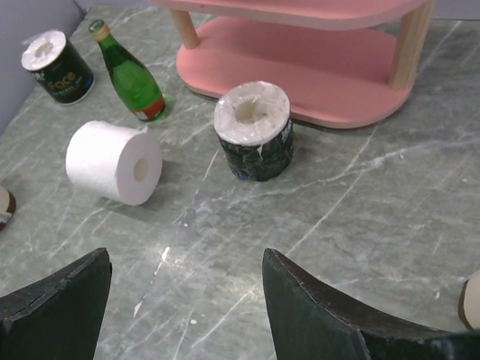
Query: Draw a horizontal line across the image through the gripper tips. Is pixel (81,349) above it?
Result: No.
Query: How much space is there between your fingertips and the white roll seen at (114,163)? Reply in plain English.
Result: Straight-line range from the fingertips to the white roll seen at (114,163): 36.8 centimeters.
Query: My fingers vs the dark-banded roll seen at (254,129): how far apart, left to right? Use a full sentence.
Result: In the left-right direction, the dark-banded roll seen at (254,129) is displaced from the claw by 7.4 centimeters to the right.
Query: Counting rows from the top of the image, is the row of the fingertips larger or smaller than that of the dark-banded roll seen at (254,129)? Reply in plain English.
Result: The row number is larger for the fingertips.
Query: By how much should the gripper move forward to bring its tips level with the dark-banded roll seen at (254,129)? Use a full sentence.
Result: The forward distance from the fingertips along the tool axis to the dark-banded roll seen at (254,129) is 28.3 centimeters.
